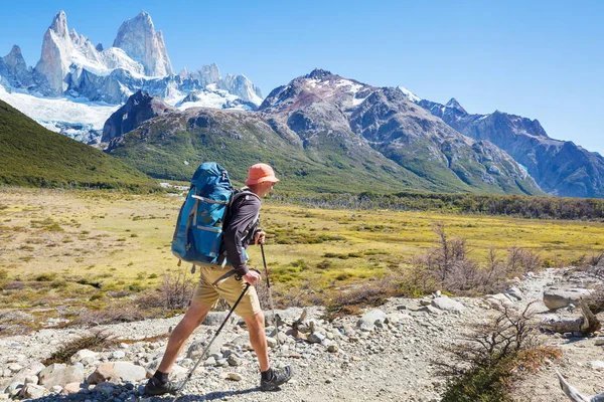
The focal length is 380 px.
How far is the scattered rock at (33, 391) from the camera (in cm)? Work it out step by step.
Endpoints: (21, 392), (45, 391)
True span ≈ 34.8 cm
Apparent span = √((45 − 21)² + (392 − 391)²) = 24 px
Depth = focal length × true span ÷ apparent span = 380 × 34.8 ÷ 24 = 551.0 cm
